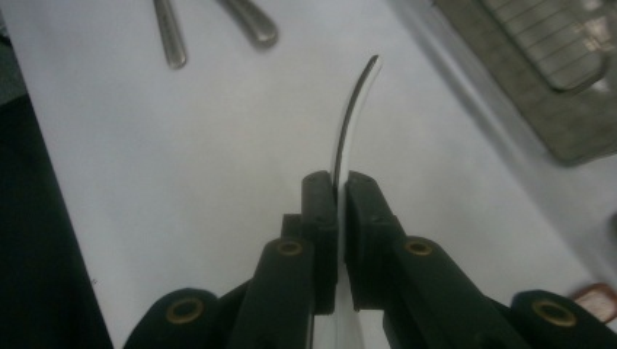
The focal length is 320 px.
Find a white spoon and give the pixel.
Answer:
(354,109)

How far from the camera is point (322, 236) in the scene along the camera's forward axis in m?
0.078

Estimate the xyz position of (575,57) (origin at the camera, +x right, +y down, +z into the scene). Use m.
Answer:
(0.111, -0.049, 0.130)

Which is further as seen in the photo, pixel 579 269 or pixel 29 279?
pixel 29 279

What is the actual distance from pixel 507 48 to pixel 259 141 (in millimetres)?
142

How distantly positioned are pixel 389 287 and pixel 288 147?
12.6 cm

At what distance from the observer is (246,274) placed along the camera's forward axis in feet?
0.578

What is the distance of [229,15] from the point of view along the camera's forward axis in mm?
210

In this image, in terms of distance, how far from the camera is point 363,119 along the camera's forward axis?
0.615 feet

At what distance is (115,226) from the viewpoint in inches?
7.42

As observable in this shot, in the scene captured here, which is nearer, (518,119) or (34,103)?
(518,119)

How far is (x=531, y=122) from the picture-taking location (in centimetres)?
17.1

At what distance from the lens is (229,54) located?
0.205m

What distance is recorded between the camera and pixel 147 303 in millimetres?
178

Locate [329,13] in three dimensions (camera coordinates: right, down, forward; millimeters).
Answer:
(14, -105, 204)

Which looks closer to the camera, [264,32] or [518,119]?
[518,119]

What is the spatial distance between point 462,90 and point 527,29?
4.5 centimetres

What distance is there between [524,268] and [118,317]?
0.731ft
